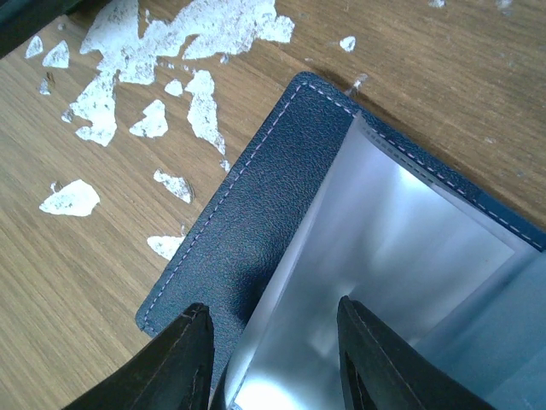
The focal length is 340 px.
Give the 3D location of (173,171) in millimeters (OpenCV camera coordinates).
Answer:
(-37, -13, 122)

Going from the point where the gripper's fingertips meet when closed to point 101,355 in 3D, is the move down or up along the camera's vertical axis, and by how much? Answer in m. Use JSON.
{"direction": "down", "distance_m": 0.029}

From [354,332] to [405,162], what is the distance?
0.04m

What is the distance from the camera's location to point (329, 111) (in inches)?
3.78

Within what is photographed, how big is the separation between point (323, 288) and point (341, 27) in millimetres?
77

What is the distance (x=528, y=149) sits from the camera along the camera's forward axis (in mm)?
81

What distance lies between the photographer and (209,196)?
0.12m

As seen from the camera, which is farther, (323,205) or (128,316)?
(128,316)

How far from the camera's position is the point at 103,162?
0.445 feet

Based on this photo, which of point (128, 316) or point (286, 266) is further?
point (128, 316)

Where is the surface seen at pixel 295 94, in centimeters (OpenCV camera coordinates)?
(0.6, -3.3, 9.9)

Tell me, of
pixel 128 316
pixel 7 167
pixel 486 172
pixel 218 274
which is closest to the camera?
pixel 486 172

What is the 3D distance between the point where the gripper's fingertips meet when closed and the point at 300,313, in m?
0.008

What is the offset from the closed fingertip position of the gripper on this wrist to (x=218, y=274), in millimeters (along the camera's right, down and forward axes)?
(-19, -10, 14)

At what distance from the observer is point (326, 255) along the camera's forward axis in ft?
0.31

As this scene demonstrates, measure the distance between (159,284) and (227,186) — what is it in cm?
4.4

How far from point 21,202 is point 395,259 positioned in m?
0.17

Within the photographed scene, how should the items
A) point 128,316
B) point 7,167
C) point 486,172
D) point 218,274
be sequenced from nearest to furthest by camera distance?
point 486,172, point 218,274, point 128,316, point 7,167

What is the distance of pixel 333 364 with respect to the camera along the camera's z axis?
0.319ft

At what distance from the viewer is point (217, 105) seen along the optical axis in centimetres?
11.5

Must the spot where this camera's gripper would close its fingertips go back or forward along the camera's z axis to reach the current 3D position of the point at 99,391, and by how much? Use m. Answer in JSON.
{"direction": "back", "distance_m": 0.042}

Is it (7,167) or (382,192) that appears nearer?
(382,192)

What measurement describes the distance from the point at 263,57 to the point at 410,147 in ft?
0.18

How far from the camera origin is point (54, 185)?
148 millimetres

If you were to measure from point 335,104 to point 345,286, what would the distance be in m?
0.05

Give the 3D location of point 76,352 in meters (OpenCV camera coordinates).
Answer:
(-0.086, 0.063, 0.143)

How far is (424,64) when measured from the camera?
9.0cm
